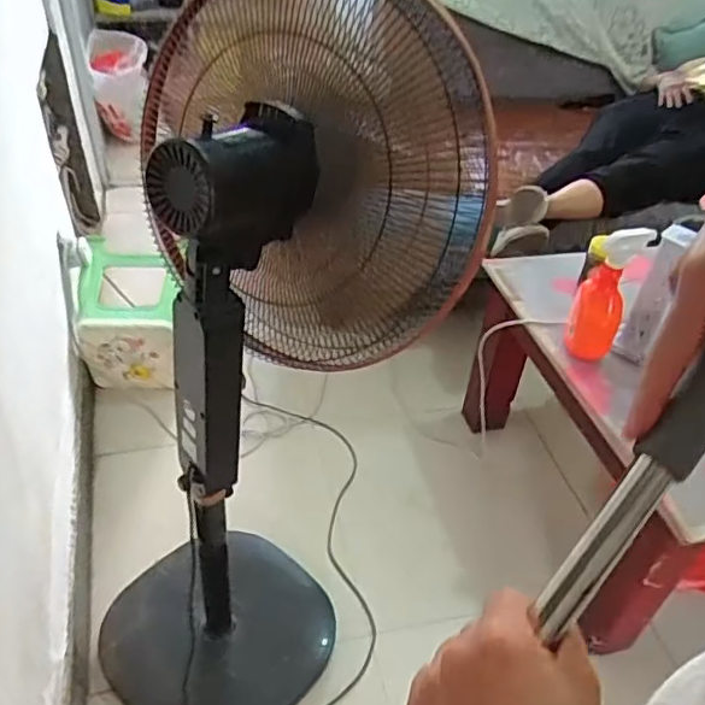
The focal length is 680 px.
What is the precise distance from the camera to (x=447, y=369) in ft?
6.68

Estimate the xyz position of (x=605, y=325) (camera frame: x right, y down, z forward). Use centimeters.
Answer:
(53.1, -5.4, 141.5)

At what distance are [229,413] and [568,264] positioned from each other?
1120 mm

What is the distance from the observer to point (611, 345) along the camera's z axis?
1452 mm

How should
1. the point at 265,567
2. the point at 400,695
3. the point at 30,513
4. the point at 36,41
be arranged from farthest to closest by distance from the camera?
the point at 36,41, the point at 265,567, the point at 400,695, the point at 30,513

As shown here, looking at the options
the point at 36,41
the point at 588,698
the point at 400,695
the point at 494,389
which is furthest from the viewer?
the point at 36,41

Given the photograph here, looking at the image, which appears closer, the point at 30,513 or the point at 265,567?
the point at 30,513

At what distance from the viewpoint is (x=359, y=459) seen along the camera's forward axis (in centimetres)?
175.6

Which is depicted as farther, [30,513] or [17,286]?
[17,286]

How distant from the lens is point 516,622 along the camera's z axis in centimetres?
31.6

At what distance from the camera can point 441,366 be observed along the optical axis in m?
2.00

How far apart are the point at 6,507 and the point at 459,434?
1.19 m

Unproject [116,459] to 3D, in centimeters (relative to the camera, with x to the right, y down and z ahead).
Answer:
(-60.8, 27.9, 175.5)

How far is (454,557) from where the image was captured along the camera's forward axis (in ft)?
5.17

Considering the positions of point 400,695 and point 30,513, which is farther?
point 400,695

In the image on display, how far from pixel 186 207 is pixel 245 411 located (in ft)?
4.00

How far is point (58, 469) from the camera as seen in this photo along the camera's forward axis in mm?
1373

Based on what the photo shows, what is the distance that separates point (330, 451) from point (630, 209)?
1.39m

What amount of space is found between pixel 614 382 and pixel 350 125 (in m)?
0.81

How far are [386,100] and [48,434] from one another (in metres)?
0.96

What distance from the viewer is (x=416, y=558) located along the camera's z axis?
155.5 centimetres

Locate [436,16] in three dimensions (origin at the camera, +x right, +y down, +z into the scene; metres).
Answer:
(0.086, -0.338, 0.703)

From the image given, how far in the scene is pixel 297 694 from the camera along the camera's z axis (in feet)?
4.17
